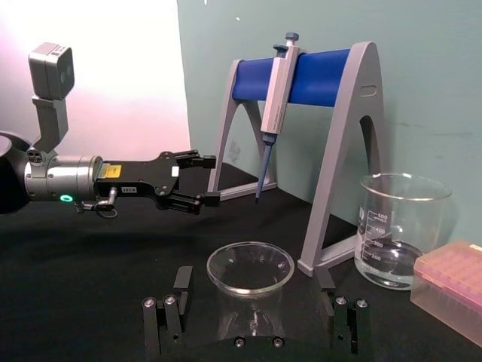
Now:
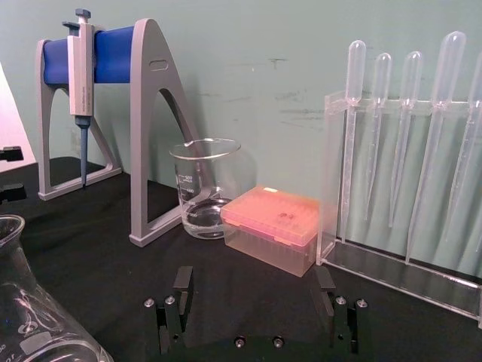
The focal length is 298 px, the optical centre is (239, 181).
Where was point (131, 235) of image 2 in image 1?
[300, 261]
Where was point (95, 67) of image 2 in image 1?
[292, 87]
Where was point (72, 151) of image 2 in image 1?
[228, 158]
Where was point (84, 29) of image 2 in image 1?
[291, 51]
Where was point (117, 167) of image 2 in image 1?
[272, 182]
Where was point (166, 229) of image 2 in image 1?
[335, 263]
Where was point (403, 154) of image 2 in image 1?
out of view
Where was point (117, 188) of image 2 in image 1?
[273, 203]
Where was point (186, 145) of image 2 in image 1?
[374, 176]
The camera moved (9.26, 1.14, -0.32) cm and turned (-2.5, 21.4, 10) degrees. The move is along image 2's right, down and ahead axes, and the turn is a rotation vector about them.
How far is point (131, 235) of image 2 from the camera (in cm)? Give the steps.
In image 1: (300, 261)
Lens distortion: small
Corrected for the turn = (300, 261) rotated by (2.5, -21.4, -10) degrees = (199, 244)
Disparity in x = 199 − 131 = 68 px
Pixels from centre = 199 − 239 = -40 px
Depth = (focal length × move right − pixels from centre × move ahead) ÷ disparity = (298 × 9.26 − (-40) × (-0.32)) ÷ 68 = (2759.48 − 12.8) ÷ 68 = 2746.68 ÷ 68 = 40.4 cm
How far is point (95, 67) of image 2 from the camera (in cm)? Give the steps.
In image 1: (292, 87)
Lens distortion: small
Corrected for the turn = (292, 87) rotated by (2.5, -21.4, -10) degrees = (161, 73)
Disparity in x = 161 − 95 = 66 px
Pixels from centre = 161 − 239 = -78 px
Depth = (focal length × move right − pixels from centre × move ahead) ÷ disparity = (298 × 9.26 − (-78) × (-0.32)) ÷ 66 = (2759.48 − 24.96) ÷ 66 = 2734.52 ÷ 66 = 41.4 cm
